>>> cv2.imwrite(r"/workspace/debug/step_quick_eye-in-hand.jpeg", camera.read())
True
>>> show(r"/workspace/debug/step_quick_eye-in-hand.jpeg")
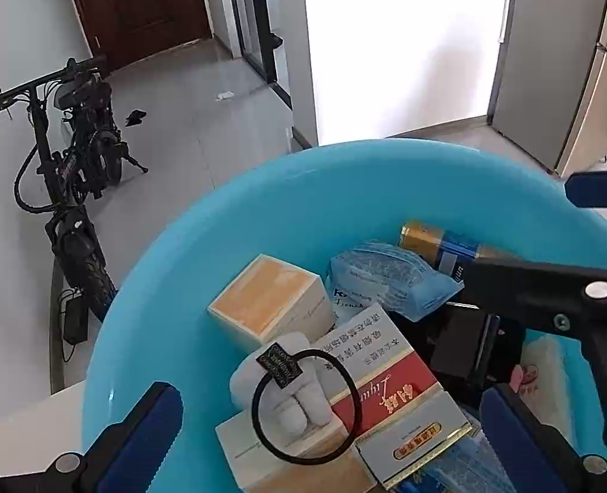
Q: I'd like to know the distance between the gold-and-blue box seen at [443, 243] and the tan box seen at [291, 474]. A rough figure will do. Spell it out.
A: Seventeen centimetres.
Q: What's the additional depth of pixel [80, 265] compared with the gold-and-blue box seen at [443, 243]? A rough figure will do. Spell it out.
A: Seventy-five centimetres.
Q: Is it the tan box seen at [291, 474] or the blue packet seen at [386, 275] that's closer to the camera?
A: The tan box.
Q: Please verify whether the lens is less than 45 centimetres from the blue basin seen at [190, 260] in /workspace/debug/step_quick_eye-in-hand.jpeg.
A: Yes.
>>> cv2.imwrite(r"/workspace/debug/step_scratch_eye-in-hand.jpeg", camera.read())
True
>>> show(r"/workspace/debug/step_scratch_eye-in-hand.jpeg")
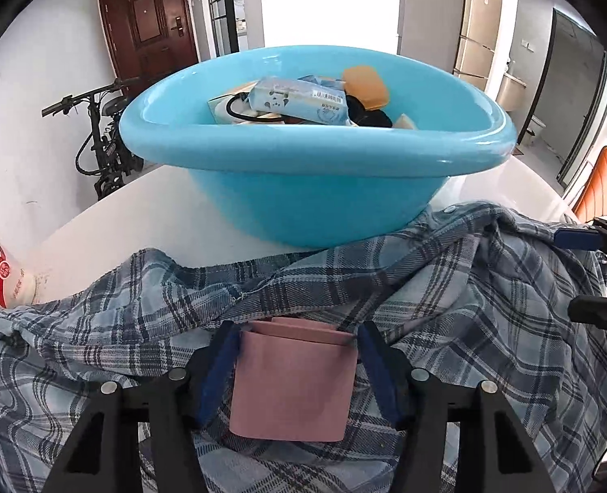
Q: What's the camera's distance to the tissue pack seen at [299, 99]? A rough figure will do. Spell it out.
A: Seventeen centimetres.
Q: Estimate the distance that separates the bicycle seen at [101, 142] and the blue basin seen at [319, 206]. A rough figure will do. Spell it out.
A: One hundred nineteen centimetres.
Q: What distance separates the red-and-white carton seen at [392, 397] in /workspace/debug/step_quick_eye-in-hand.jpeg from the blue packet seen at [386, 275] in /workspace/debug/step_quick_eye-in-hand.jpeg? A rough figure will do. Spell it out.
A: Seven centimetres.
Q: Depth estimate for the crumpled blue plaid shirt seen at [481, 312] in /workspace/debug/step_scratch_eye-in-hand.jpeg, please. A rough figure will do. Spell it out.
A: Thirteen centimetres.
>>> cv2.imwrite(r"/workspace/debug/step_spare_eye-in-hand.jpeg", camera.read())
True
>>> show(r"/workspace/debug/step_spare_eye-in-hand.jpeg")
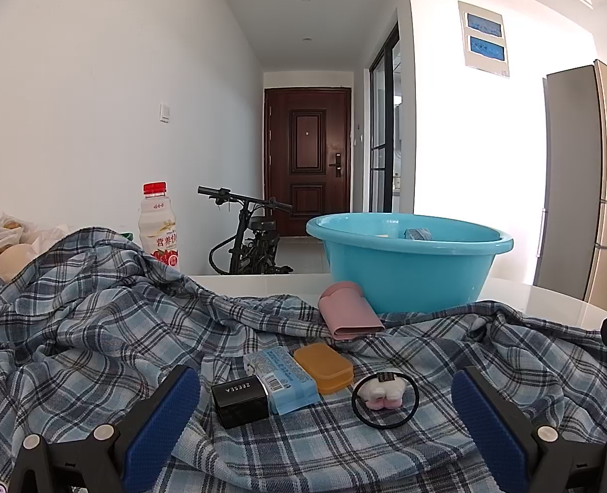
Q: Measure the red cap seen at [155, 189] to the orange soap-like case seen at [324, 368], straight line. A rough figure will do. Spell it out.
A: Thirty-eight centimetres.
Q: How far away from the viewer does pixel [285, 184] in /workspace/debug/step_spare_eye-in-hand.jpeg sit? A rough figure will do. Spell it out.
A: Four hundred twenty-six centimetres.
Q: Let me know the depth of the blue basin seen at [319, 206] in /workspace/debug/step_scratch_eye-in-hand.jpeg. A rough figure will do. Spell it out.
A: Thirteen centimetres.
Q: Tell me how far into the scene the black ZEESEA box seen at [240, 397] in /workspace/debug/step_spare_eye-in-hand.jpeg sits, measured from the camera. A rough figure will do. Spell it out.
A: Twenty-one centimetres.
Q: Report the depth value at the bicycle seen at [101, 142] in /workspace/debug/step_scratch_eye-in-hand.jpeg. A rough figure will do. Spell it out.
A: Seventy-six centimetres.
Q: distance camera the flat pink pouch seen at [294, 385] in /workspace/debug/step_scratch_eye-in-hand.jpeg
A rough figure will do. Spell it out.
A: Eleven centimetres.
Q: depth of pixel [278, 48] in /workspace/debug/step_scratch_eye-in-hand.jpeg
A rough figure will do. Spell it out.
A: Twenty-five centimetres.
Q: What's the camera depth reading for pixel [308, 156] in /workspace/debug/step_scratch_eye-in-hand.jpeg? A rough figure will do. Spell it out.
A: Seven centimetres.
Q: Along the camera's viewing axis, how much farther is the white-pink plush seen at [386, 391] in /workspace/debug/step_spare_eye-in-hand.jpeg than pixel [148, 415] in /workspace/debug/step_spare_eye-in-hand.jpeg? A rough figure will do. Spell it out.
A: Fifteen centimetres.
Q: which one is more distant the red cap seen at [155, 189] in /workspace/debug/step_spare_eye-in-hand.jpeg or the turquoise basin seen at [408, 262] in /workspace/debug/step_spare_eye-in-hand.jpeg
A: The red cap.
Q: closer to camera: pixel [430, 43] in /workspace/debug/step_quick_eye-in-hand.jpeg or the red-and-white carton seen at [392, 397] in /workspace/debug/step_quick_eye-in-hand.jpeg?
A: The red-and-white carton seen at [392, 397] in /workspace/debug/step_quick_eye-in-hand.jpeg.
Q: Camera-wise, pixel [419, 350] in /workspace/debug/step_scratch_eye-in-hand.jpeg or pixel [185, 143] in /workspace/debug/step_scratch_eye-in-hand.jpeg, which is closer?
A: Pixel [185, 143] in /workspace/debug/step_scratch_eye-in-hand.jpeg.
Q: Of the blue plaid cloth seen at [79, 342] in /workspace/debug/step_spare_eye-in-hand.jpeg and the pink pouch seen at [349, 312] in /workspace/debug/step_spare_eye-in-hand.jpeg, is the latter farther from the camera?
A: Yes.
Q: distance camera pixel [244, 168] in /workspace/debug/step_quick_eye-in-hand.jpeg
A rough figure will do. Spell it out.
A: One hundred sixty-six centimetres.
